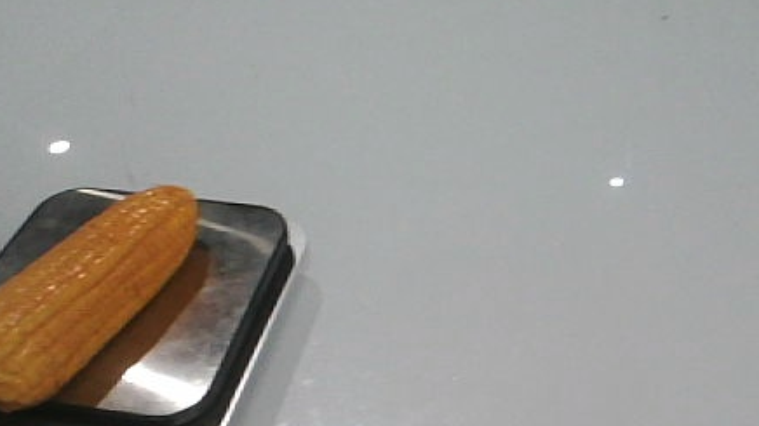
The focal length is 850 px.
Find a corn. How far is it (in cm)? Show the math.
Pixel: (40, 327)
Edges: (42, 256), (116, 335)
Apparent size = sqrt((116 - 42)^2 + (335 - 256)^2) = 108 px
Physical size ≈ 4.5 cm
Depth = focal length * physical size / apparent size = 850 * 4.5 / 108 = 35.4 cm
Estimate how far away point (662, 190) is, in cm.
51.5
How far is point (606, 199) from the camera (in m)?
0.51
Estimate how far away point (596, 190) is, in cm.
51.7
